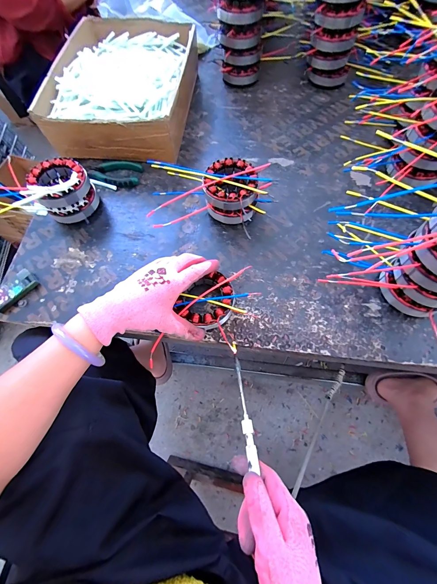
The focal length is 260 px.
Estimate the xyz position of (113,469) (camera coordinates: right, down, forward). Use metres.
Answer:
(-0.136, 0.228, 0.338)

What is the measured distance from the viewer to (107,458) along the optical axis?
33.4 cm

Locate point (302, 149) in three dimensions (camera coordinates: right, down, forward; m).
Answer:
(0.165, -0.280, 0.515)

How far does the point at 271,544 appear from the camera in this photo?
22.3cm

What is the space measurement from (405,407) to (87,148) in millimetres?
834

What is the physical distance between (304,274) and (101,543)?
0.42m

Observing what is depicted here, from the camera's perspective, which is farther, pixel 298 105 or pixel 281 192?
pixel 298 105

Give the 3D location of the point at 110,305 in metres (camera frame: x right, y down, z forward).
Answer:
(-0.120, 0.015, 0.292)

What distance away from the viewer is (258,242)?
0.43 meters

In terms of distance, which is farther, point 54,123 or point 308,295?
point 54,123

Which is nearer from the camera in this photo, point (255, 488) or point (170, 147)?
point (255, 488)

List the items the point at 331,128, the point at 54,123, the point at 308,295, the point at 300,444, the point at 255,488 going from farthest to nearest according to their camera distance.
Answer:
the point at 300,444 → the point at 331,128 → the point at 54,123 → the point at 308,295 → the point at 255,488

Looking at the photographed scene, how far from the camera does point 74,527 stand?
293 millimetres

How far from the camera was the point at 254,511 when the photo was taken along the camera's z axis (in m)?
0.24

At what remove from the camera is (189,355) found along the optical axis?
0.77 meters

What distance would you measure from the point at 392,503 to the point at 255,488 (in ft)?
1.06

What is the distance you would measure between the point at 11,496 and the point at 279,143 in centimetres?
66.5

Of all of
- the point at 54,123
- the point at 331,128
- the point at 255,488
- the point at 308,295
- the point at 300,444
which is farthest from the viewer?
the point at 300,444

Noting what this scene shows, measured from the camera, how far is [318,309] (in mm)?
380

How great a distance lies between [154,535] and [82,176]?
51.2cm

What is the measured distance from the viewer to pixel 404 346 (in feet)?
1.16

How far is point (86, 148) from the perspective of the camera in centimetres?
48.8

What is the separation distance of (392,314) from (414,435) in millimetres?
322
